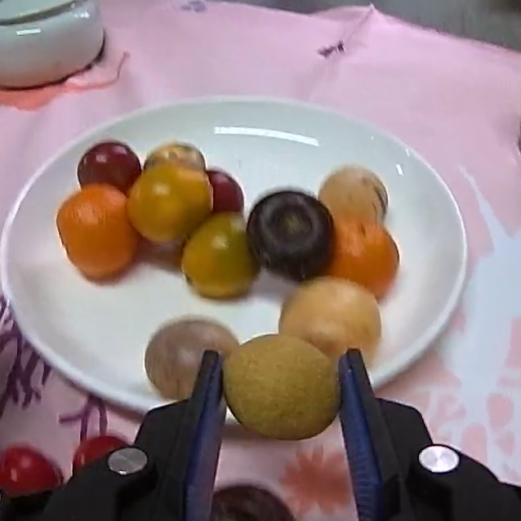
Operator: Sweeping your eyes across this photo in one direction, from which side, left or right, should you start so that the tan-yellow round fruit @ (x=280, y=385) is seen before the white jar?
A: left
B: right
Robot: B
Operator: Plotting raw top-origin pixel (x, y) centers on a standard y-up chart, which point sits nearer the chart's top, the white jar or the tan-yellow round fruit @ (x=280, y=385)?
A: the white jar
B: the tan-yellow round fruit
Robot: B
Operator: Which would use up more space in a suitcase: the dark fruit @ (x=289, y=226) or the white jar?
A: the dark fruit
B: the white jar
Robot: B
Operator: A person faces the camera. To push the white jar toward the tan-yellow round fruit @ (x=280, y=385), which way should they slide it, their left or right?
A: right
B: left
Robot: B
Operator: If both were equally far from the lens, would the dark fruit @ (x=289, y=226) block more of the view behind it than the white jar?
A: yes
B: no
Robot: B
